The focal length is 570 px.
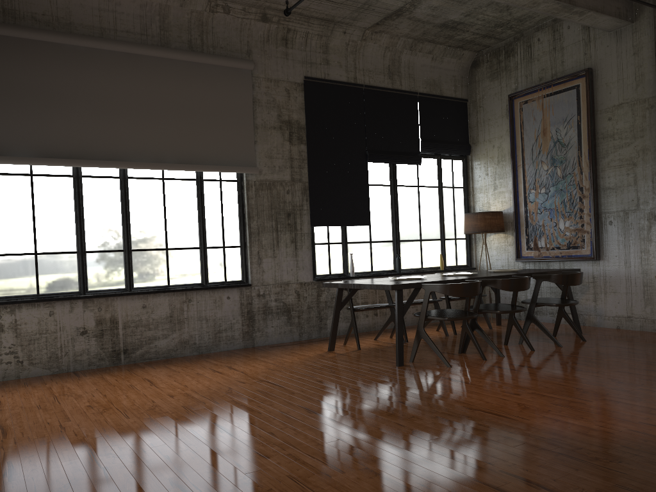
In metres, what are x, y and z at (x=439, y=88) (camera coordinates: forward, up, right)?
(11.10, 3.43, 2.18)

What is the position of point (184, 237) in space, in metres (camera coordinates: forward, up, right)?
(8.51, 0.39, -2.16)

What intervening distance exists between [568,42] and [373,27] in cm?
329

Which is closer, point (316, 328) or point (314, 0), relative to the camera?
point (314, 0)

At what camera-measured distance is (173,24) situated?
8.35m

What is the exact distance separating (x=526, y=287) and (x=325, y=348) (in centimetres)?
303

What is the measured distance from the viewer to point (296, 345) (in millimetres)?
8912

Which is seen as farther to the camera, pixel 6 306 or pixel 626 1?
pixel 626 1

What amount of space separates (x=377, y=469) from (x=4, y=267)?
5897 millimetres

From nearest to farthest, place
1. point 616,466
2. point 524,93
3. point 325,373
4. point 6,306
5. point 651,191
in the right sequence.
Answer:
1. point 616,466
2. point 325,373
3. point 6,306
4. point 651,191
5. point 524,93

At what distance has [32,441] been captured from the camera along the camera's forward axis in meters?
4.59

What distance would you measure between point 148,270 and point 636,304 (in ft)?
24.3

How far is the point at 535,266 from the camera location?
33.9ft

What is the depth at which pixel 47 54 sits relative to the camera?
7.43 metres

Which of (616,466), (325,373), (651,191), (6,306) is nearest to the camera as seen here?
(616,466)

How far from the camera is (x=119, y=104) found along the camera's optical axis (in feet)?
26.0

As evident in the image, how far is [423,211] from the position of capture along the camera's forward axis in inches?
432

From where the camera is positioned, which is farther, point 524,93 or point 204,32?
point 524,93

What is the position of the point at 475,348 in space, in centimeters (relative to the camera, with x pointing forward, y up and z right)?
(788, -117, 204)

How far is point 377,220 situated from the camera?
1039 centimetres

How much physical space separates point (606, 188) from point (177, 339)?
7.12m

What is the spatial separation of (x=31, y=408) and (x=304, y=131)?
5.88 meters

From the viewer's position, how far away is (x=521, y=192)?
10.5 meters
